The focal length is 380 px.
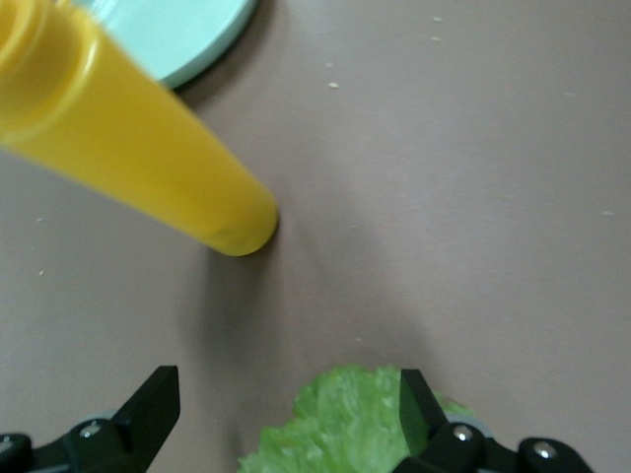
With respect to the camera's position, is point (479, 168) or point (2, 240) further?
point (2, 240)

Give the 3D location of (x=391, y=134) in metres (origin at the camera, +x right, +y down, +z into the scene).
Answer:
(0.043, -0.061, 0.224)

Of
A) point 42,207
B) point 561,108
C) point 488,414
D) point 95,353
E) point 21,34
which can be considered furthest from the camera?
point 42,207

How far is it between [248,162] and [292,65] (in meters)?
0.078

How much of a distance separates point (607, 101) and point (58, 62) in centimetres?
23.7

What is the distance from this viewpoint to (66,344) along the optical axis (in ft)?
0.795

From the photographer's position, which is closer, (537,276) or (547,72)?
(537,276)

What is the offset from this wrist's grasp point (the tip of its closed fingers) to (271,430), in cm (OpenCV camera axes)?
(-1.1, 3.2, 1.7)

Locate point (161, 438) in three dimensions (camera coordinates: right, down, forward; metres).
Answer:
(-0.055, 0.070, 0.133)

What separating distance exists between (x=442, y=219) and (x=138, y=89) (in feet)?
0.489

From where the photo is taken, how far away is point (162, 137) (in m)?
0.135

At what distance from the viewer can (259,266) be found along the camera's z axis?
220 millimetres

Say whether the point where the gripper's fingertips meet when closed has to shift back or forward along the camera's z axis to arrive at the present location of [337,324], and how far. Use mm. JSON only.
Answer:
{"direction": "forward", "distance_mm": 32}

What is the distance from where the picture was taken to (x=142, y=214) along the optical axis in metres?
0.259

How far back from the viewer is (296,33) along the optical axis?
275mm

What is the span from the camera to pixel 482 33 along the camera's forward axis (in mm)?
228

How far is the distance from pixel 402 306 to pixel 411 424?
0.067 meters

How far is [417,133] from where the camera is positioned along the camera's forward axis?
21.9 cm

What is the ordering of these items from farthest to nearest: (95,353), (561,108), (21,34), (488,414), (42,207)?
1. (42,207)
2. (95,353)
3. (561,108)
4. (488,414)
5. (21,34)

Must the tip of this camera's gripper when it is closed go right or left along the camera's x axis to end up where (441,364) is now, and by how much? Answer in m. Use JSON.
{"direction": "right", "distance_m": 0.068}

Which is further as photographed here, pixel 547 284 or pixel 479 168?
pixel 479 168

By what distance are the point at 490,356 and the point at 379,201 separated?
9.5 cm

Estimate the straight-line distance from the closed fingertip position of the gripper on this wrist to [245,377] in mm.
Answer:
48

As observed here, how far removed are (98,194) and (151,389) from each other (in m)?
0.202

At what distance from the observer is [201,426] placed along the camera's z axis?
199 millimetres

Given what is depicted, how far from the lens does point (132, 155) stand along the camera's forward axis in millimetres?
129

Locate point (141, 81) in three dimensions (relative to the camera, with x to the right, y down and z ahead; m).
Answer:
(-0.058, -0.051, 0.124)
